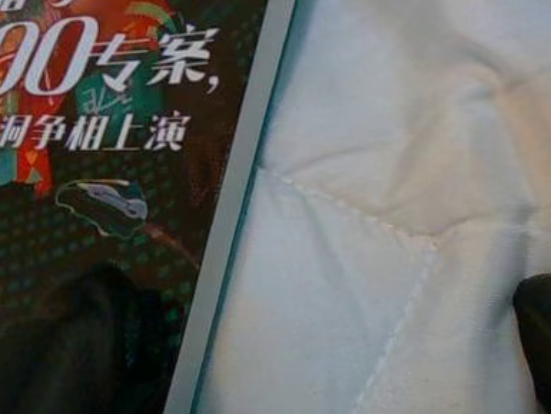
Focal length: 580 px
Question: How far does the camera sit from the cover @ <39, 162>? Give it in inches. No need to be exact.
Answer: approx. 5 in

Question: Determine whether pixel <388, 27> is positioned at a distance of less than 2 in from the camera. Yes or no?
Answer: no

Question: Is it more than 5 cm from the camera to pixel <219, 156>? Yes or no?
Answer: yes

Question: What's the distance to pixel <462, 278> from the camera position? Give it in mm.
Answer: approx. 98 mm

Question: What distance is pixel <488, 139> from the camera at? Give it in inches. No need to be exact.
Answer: approx. 4 in

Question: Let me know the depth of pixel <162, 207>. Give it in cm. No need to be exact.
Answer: approx. 11 cm

